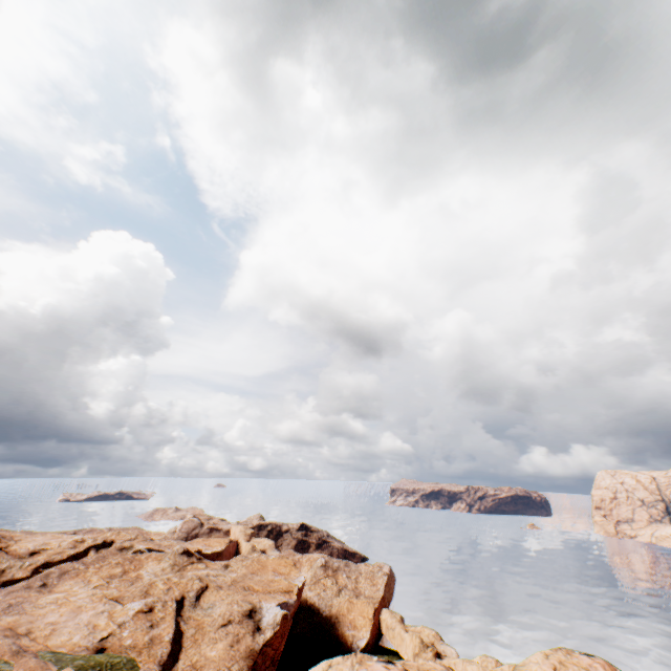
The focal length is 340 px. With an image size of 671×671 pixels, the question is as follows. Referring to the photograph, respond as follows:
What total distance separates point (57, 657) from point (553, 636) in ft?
237

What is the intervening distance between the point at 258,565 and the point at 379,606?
68.6ft

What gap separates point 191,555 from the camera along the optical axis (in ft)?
189

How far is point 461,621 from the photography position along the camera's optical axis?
62.4m

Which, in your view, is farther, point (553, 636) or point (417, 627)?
point (553, 636)

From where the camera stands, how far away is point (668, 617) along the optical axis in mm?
67562

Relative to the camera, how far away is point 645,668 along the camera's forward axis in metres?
49.6

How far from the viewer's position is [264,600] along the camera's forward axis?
38094 millimetres

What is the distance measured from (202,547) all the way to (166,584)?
121 ft

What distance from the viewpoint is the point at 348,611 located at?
53781mm

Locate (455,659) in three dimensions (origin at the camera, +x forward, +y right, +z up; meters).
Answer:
(43.34, 15.51, -41.92)

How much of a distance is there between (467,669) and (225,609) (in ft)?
102

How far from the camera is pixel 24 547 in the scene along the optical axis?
60938 millimetres

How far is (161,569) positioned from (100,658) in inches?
1050

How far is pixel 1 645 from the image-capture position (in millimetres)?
27266

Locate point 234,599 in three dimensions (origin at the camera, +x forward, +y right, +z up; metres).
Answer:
(37.53, -11.32, -29.50)

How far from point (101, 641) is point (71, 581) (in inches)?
787

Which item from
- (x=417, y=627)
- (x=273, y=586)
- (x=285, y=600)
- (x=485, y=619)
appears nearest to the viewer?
(x=285, y=600)

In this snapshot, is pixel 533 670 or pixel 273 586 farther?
pixel 273 586

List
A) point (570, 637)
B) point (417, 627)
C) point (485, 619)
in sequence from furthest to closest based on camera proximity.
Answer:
point (485, 619) > point (570, 637) > point (417, 627)

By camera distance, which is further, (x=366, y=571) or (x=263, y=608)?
(x=366, y=571)

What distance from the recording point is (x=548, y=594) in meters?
76.9

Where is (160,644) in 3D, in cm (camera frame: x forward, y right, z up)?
(3127, -1627, -2877)
